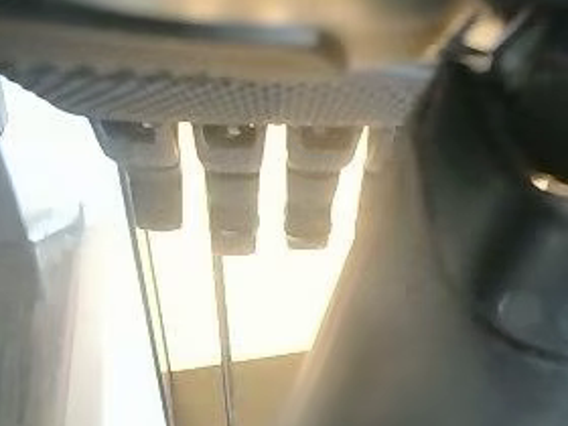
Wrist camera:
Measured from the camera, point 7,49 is 6.6 centimetres away.
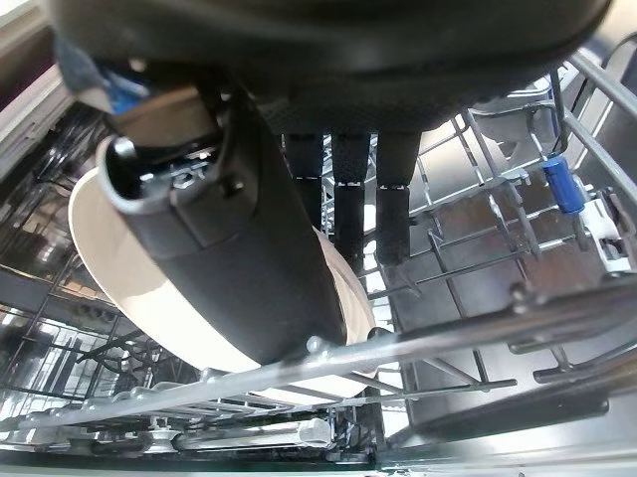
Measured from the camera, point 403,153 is 12.3 centimetres away.
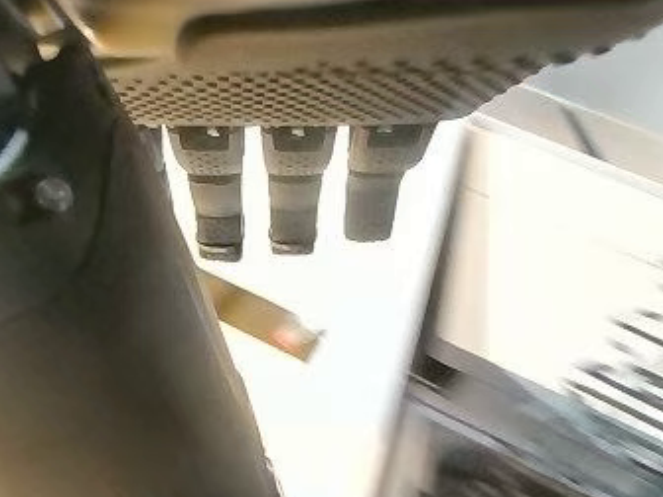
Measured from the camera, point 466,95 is 7.8 centimetres away.
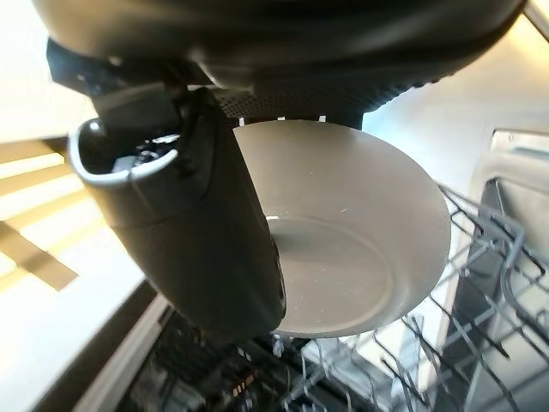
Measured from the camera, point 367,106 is 7.6 centimetres away.
